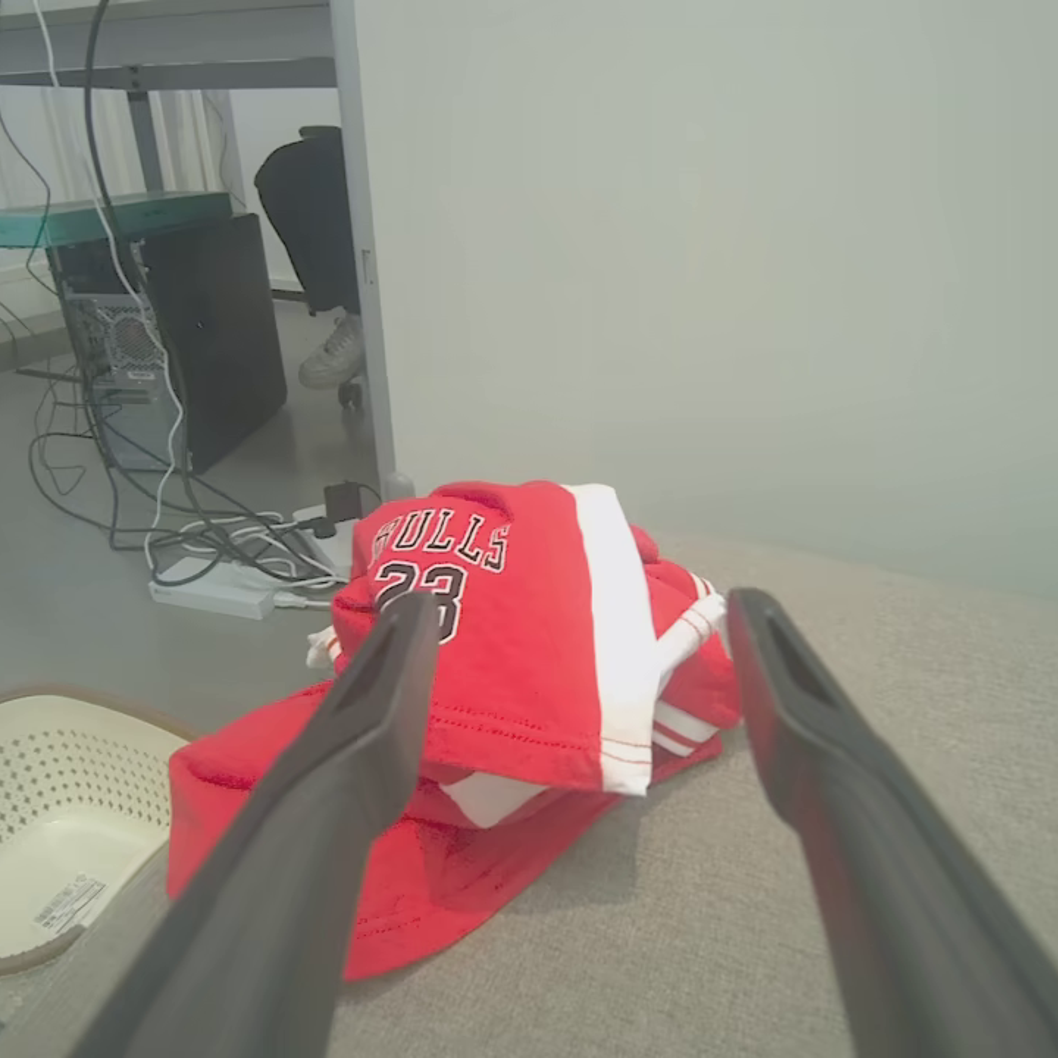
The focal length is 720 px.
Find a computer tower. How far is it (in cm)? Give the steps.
Location: (197, 262)
Edges: (153, 232), (194, 471)
Apparent size = √((194 − 153)² + (471 − 232)²) = 242 px
Actual size ≈ 45.3 cm
Distance from the camera = focal length × actual size / apparent size = 720 × 45.3 / 242 = 134.8 cm
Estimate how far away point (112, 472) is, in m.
1.48
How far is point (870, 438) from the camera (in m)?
0.71
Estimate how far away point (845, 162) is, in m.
0.62
